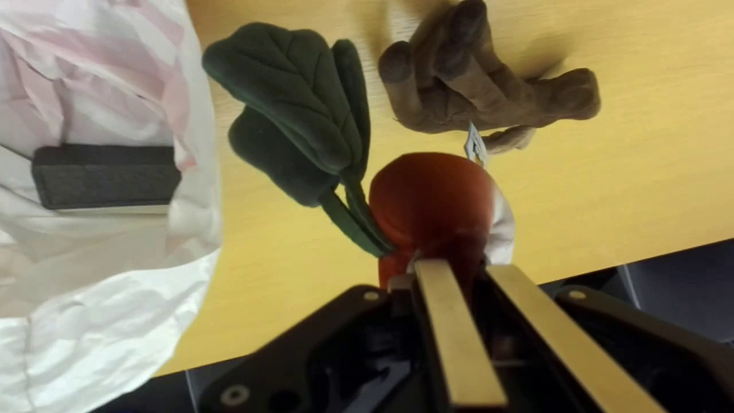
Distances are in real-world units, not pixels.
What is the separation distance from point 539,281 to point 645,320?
0.884 m

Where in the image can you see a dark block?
(108, 178)

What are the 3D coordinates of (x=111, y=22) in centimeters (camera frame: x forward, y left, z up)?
(29.3, 18.0, 13.0)

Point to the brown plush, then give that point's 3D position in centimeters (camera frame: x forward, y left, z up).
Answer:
[481,103], at (37.0, -9.9, 9.3)

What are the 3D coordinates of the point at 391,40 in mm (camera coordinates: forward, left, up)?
(371, -19, 148)

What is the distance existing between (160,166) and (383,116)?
22.3 centimetres

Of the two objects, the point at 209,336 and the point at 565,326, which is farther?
the point at 209,336

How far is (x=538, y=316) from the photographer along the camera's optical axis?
10.6 cm

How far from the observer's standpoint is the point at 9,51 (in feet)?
0.957

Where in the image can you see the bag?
[108,253]

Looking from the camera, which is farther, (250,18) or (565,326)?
(250,18)

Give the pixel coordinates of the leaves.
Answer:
(292, 98)

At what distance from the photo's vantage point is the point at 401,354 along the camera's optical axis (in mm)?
120

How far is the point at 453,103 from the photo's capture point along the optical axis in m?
0.379

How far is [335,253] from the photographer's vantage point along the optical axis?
0.640m

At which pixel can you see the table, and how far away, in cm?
(619, 166), 62.3 cm

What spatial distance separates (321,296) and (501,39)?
51.5 cm

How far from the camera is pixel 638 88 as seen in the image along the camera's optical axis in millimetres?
493

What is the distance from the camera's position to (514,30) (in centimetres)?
39.2

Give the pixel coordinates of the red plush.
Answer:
[432, 200]

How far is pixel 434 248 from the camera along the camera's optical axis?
13.7 cm

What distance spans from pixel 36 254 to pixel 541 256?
30.65 inches

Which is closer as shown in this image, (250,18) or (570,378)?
(570,378)
